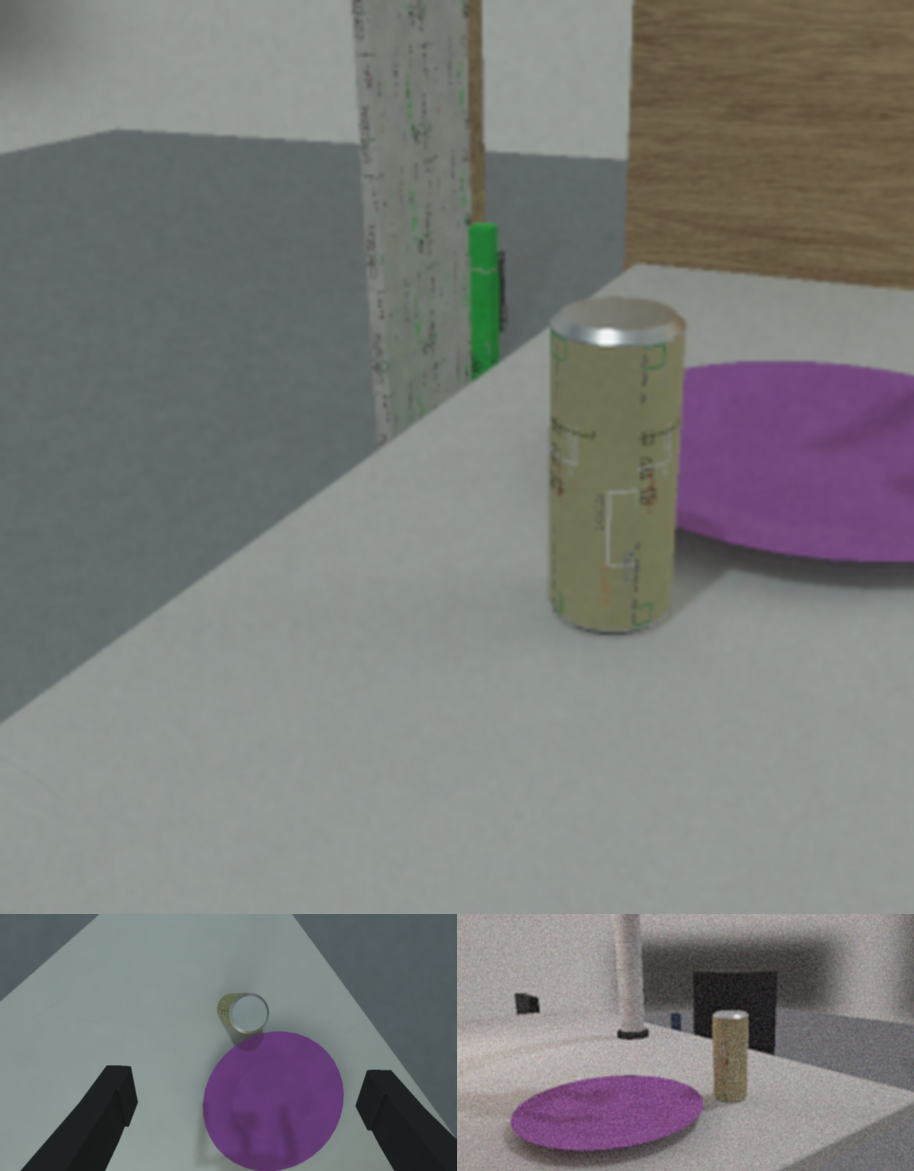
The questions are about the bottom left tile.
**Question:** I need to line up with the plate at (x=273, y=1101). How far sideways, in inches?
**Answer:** Roughly 2.8 inches to the right.

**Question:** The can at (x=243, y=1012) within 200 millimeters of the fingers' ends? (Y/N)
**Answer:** N.

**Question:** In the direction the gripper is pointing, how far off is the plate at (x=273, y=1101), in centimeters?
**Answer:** Approximately 29.6 centimeters.

